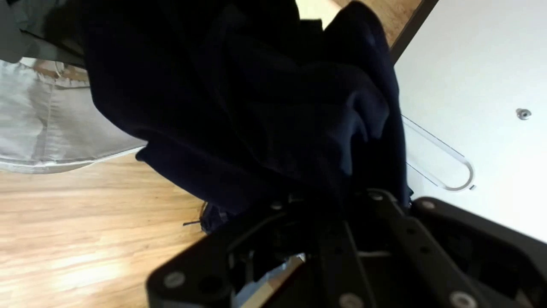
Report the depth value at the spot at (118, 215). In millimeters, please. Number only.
1471

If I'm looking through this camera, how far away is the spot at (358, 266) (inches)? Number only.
3.1

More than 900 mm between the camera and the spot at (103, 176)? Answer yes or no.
yes

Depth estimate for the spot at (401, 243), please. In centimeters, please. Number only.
9.2

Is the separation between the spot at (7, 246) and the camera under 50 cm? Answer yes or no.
no

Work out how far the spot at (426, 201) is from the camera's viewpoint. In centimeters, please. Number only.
12.2

